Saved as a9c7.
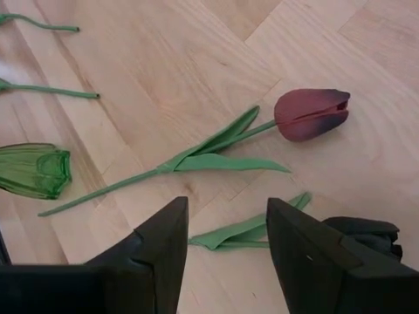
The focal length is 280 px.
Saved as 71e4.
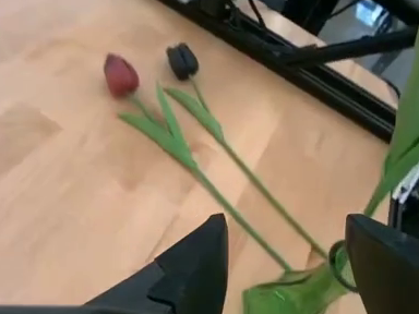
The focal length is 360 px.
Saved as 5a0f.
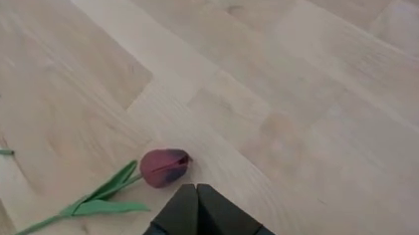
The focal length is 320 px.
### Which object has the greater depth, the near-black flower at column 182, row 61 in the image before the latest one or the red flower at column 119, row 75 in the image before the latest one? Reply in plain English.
The near-black flower is further away.

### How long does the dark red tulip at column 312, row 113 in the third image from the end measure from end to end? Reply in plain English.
Maybe 4.3 cm.

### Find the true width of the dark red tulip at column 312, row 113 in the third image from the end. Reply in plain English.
Somewhere near 3.0 cm.

